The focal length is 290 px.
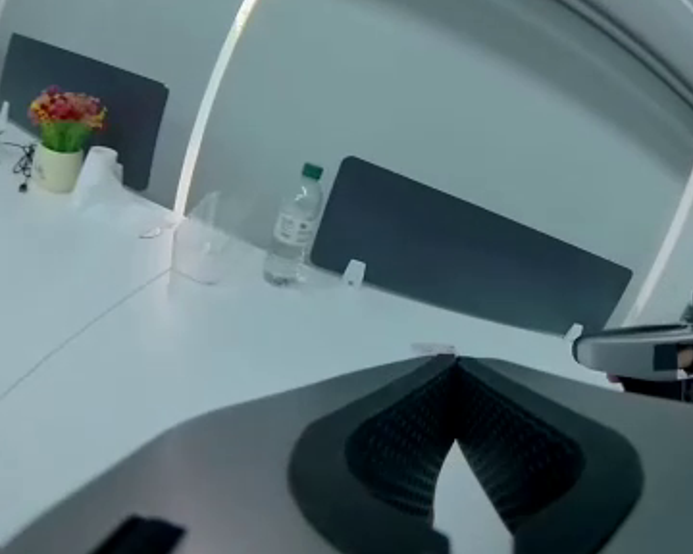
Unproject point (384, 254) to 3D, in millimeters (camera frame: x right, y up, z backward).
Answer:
(73, 44, -591)

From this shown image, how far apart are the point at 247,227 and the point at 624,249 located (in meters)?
1.346

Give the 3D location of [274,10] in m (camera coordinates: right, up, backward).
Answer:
(-0.280, 0.749, -0.678)

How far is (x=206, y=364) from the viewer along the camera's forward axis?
354mm

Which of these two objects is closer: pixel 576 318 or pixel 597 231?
pixel 576 318

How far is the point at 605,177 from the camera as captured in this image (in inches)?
26.49

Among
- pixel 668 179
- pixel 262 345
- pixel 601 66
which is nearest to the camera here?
pixel 262 345

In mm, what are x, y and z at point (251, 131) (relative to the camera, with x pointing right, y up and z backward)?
(-304, 411, -829)

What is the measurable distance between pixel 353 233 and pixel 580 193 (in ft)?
2.533

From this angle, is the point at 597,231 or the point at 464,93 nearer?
the point at 464,93

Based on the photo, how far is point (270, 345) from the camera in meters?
0.415

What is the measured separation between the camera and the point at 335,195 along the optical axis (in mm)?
553

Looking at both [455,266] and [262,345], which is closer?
[262,345]

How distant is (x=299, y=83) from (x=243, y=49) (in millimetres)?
217

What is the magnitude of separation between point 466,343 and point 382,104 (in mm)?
665

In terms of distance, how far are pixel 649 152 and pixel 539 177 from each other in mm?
500

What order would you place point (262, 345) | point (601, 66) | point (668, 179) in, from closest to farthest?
point (262, 345) → point (601, 66) → point (668, 179)

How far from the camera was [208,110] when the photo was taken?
82.5 centimetres

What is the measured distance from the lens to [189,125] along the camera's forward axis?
852 millimetres

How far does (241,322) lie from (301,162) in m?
0.561

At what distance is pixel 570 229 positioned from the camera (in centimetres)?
76.9

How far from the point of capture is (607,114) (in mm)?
587

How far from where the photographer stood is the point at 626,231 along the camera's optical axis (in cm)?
72.9
